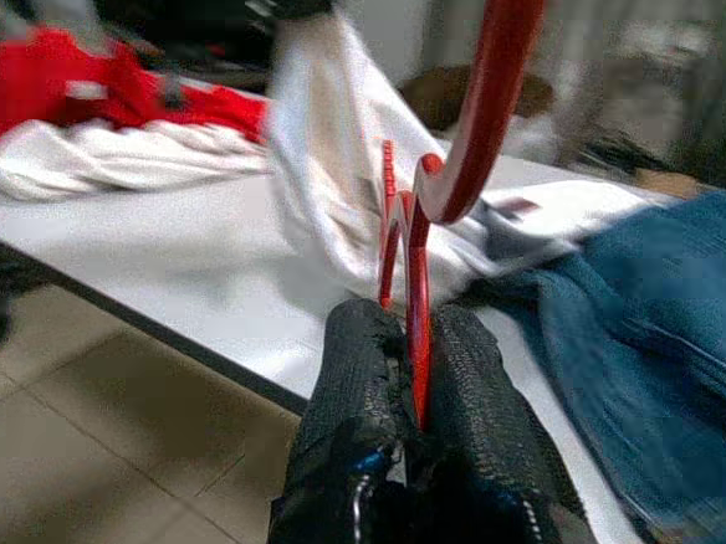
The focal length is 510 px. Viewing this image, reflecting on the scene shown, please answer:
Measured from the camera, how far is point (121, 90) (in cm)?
57.3

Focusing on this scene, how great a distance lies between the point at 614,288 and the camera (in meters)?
0.340

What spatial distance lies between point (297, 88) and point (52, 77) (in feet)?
1.331

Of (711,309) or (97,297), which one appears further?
(97,297)

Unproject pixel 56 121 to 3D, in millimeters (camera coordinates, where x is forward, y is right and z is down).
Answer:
(545, -335, -165)

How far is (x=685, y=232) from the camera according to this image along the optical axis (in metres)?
0.343

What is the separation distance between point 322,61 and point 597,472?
25.7 centimetres

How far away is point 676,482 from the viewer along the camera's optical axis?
244 millimetres

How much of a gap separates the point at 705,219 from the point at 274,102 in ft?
0.993

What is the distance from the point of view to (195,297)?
0.363 meters

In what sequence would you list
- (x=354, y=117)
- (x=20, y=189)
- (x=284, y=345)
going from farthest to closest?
1. (x=20, y=189)
2. (x=284, y=345)
3. (x=354, y=117)

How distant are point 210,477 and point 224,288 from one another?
0.787m

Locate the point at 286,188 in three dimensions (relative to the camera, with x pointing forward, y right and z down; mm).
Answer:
(281, -43, -47)

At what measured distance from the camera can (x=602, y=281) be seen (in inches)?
13.72

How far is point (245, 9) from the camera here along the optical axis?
227 mm

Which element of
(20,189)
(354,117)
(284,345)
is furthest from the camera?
(20,189)

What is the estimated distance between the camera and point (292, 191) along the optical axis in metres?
0.280

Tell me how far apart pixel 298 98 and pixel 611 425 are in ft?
0.810

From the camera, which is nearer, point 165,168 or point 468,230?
point 468,230

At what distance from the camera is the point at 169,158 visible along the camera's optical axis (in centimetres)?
55.6

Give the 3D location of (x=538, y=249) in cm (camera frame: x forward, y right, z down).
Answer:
(35.2, 12.3, -1.6)

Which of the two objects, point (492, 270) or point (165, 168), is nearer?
point (492, 270)
